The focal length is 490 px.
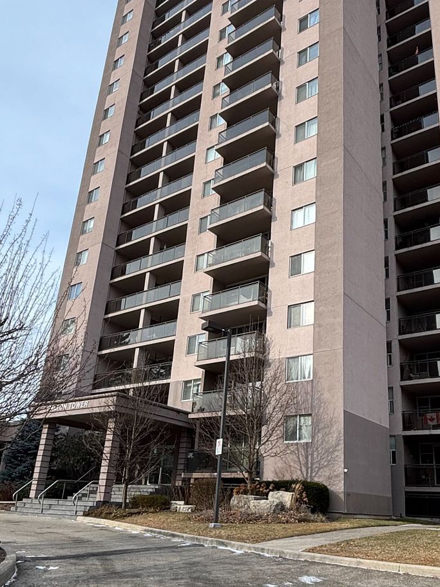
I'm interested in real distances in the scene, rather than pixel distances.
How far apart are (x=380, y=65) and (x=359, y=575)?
1563 inches

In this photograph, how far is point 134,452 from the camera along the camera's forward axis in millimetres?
26156

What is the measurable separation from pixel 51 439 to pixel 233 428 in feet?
40.2

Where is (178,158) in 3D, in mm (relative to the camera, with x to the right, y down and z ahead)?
(-2955, -10037, 39640)

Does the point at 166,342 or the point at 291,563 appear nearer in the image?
the point at 291,563

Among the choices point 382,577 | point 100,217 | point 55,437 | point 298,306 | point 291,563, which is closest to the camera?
point 382,577

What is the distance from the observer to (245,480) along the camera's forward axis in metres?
23.6

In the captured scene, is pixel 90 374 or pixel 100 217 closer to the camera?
pixel 90 374

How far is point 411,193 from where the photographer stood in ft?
111

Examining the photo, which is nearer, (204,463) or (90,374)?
(204,463)

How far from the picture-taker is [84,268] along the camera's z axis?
40229 mm

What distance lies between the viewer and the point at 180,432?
95.7ft

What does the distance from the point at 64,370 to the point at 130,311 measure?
997 inches

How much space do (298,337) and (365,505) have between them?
355 inches

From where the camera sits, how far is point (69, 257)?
1645 inches

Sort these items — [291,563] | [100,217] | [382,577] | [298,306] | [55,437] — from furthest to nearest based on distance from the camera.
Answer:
[100,217]
[55,437]
[298,306]
[291,563]
[382,577]

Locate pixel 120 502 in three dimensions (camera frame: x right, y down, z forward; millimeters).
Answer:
(-5039, 10816, 24765)

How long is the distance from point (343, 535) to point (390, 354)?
17.9 m

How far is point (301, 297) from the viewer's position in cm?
2619

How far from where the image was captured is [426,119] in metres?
34.6

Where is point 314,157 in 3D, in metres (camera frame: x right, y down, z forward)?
(5.71, -7.79, 29.38)

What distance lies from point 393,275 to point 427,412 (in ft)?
31.3

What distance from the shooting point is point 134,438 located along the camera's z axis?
24.5 metres
